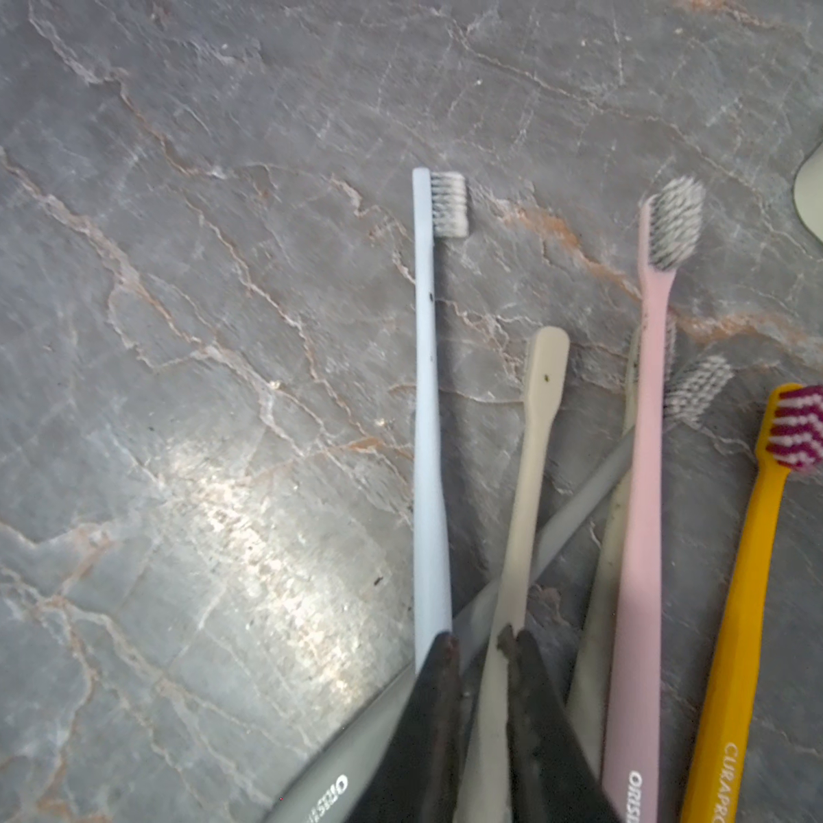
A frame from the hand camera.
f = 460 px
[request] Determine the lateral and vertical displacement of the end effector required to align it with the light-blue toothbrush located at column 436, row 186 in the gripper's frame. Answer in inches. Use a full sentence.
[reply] The alignment correction needed for the light-blue toothbrush located at column 436, row 186 in the end effector's frame is 0.6 inches to the left and 3.1 inches up.
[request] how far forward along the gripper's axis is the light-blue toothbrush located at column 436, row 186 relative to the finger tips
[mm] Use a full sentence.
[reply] The gripper's remaining advance to be level with the light-blue toothbrush located at column 436, row 186 is 100 millimeters.
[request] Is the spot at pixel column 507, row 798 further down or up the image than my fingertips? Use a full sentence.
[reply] In the image, the spot at pixel column 507, row 798 appears further down.
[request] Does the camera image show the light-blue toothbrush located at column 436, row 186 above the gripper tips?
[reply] Yes.
